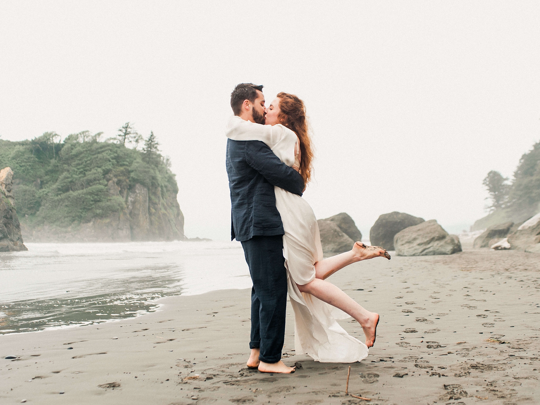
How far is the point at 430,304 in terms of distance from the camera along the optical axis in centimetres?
432

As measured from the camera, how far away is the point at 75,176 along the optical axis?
49300mm

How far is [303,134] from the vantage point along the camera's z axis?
264 cm

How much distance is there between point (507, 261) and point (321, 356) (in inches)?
301

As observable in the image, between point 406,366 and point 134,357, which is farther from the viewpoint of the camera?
point 134,357

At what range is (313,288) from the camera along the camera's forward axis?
239cm

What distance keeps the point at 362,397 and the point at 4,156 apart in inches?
2291

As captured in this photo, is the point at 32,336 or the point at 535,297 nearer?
the point at 32,336

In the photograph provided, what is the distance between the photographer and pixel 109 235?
45553mm

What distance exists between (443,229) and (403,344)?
35.2 feet

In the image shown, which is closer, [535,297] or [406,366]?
[406,366]

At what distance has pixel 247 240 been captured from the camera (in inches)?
93.8

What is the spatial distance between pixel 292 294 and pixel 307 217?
19.6 inches

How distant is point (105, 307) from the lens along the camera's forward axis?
460 cm

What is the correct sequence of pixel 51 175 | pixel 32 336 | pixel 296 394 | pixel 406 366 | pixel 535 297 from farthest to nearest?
1. pixel 51 175
2. pixel 535 297
3. pixel 32 336
4. pixel 406 366
5. pixel 296 394

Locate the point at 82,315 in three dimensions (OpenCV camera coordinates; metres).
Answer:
(-2.03, 1.22, 4.14)

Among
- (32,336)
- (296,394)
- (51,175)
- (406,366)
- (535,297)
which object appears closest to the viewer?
(296,394)

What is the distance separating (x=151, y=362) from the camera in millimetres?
2494

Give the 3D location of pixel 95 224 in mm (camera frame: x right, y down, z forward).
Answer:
(-20662, 2557, 45303)

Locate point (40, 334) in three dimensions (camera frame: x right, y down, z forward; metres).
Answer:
(-1.99, 1.14, 3.31)

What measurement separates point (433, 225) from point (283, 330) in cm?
1143

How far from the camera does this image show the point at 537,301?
4.02m

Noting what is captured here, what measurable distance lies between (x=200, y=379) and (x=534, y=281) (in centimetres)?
532
